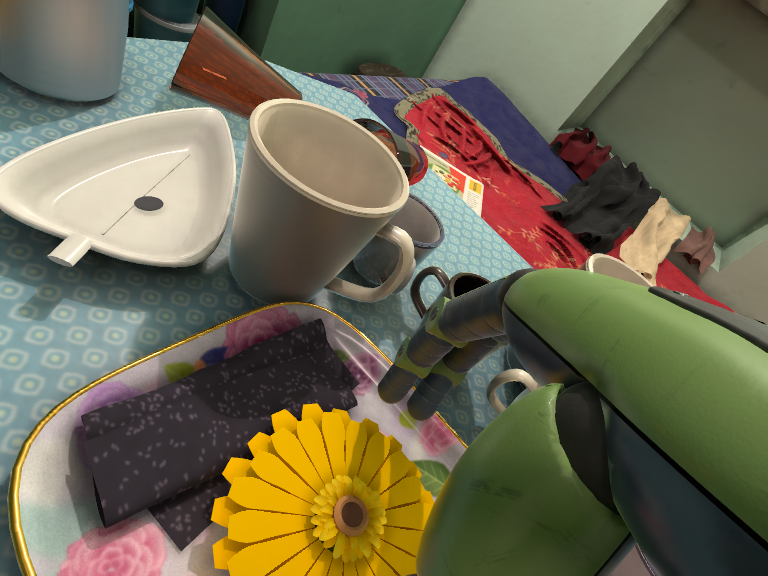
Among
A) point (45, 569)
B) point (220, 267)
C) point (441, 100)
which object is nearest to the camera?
point (45, 569)

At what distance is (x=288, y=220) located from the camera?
8.27 inches

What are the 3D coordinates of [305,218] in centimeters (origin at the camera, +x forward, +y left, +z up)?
(20.7, 3.5, 3.1)

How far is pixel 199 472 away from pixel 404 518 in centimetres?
8.8

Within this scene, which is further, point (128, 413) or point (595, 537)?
point (128, 413)

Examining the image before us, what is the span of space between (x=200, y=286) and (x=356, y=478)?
0.136m

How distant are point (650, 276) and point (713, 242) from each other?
41.1 cm

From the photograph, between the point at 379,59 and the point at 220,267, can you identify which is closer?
the point at 220,267

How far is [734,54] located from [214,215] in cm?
172.4

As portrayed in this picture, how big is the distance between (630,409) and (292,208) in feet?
0.546

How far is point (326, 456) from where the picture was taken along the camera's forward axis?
0.202m

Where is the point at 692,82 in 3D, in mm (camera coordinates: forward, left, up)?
(1456, -975, 650)

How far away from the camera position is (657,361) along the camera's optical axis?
0.220 feet

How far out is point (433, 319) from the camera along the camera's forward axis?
18.3cm

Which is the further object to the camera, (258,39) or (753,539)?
(258,39)

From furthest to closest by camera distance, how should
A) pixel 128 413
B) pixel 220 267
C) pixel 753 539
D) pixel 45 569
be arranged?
pixel 220 267 > pixel 128 413 > pixel 45 569 > pixel 753 539

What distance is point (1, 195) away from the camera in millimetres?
208

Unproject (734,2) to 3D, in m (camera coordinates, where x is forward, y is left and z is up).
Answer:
(1.342, -1.022, 0.833)

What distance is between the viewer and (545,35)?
140.6 centimetres

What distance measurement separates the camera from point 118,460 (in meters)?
0.170

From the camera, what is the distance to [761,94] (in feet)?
4.498

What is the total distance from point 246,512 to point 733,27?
5.975 ft

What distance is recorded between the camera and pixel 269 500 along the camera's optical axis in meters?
0.179
